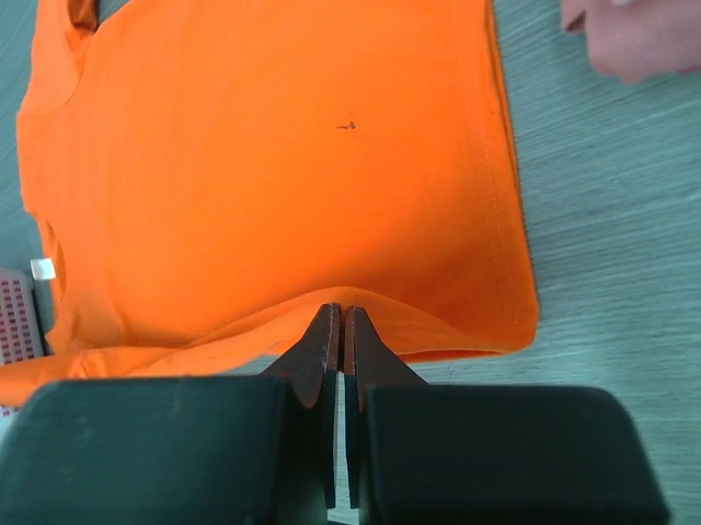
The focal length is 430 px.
Q1. Distance of the spot at pixel (671, 333) from camera < 10 cm? True or false?
A1. false

Q2. Which object, the spot at pixel (265, 252) or the spot at pixel (117, 46), has more distance to the camera?
A2. the spot at pixel (117, 46)

Q3. Check whether the distance from the camera to the spot at pixel (662, 475) is below 43 cm. True or false?
A3. true

Q4. distance from camera to the spot at pixel (482, 44)?
A4. about 22.7 cm

Q5. How far into the scene is the spot at pixel (415, 235), counting from the camera?
A5. about 26.2 cm

Q6. Checking: how far is the spot at pixel (255, 196) from my camera right now?
A6. about 33.5 cm

